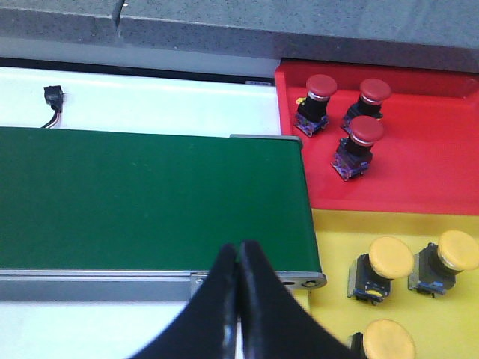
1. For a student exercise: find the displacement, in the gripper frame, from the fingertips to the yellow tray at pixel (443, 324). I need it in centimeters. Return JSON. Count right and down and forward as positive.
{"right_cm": 19.3, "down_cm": 19.2, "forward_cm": 18.5}
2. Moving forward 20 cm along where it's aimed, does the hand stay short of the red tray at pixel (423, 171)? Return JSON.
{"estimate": true}
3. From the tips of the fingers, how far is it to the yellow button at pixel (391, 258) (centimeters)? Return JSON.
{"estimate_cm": 23.5}
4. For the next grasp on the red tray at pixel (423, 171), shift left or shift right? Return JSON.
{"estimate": "right"}
